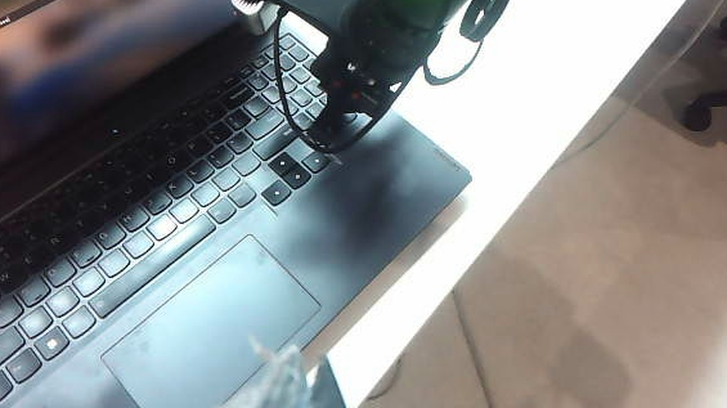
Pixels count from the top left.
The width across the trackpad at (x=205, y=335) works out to 0.07 m.
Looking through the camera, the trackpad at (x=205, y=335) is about 0.38 m away.
